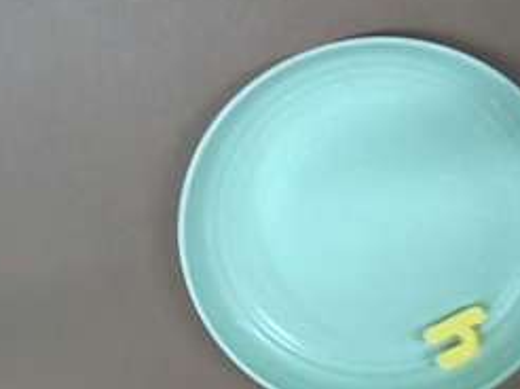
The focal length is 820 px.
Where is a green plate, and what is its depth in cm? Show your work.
Position in the image: (383, 195)
Opposite edges: (243, 90), (519, 367)
Apparent span = sqrt((519 - 243)**2 + (367 - 90)**2) = 391 px
Physical span ~ 19.8 cm
Depth = focal length * physical span / apparent span = 820 * 19.8 / 391 = 41.5 cm
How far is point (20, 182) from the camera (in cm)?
42.4
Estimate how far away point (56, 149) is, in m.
0.420
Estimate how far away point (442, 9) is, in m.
0.404
